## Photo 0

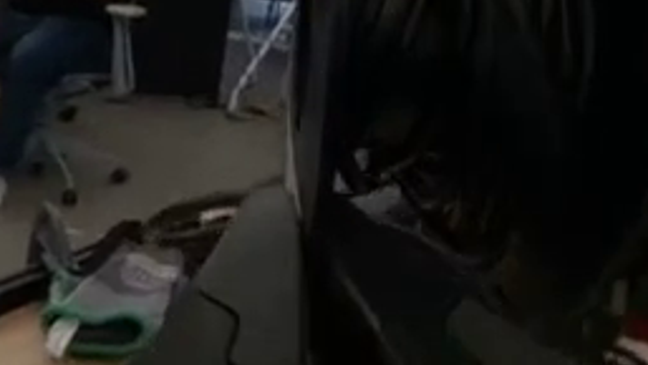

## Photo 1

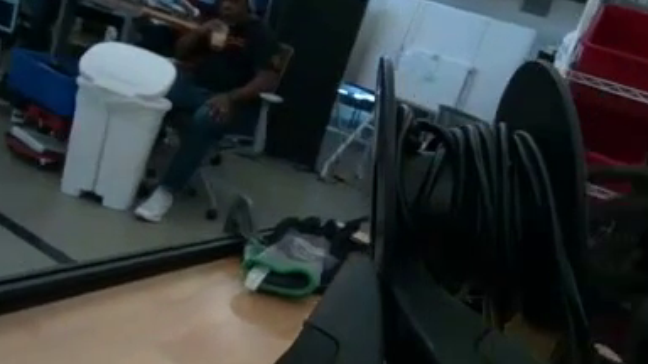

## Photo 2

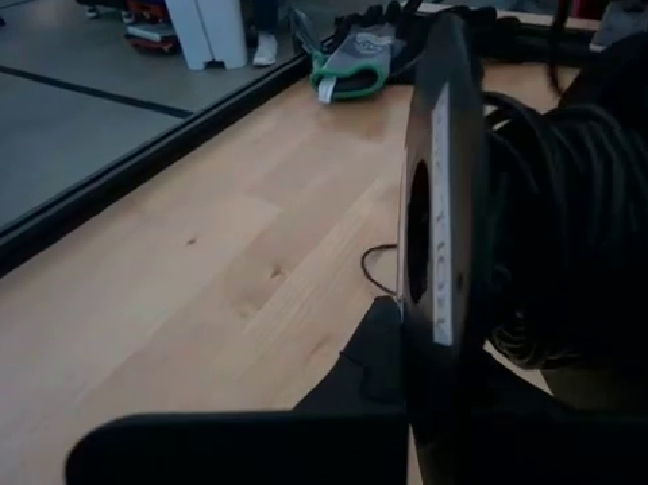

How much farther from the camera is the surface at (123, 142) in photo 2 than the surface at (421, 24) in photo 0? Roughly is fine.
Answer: 2.0 metres
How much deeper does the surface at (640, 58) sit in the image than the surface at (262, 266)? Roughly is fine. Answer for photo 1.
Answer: approx. 1.1 metres
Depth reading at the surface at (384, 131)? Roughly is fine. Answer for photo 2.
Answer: approx. 0.4 metres
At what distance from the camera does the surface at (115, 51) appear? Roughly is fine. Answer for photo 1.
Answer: approx. 2.6 metres
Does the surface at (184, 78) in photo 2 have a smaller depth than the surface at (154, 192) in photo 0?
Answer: yep
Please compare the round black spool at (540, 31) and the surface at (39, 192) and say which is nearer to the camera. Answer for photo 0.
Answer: the round black spool at (540, 31)
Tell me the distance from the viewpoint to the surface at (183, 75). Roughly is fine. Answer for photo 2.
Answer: approx. 2.7 metres
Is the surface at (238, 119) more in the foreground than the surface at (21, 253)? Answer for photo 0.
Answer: nope
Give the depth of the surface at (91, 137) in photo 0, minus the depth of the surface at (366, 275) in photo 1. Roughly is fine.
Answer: 3.6 metres
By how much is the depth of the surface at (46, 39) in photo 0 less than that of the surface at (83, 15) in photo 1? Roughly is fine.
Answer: 0.7 metres
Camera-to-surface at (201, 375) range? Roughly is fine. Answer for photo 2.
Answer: approx. 0.2 metres
